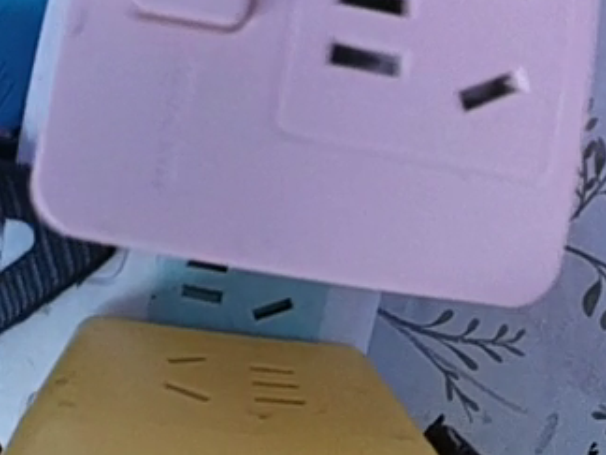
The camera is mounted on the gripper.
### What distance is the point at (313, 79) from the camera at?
Roughly 2.7 inches from the viewpoint.

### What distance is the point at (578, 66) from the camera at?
Roughly 2.8 inches from the viewpoint.

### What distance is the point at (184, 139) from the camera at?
Roughly 2.7 inches from the viewpoint.

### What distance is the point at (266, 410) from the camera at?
Roughly 3.5 inches from the viewpoint.

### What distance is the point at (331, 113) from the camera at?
Roughly 2.7 inches from the viewpoint.

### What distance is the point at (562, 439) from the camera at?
Roughly 4.9 inches from the viewpoint.

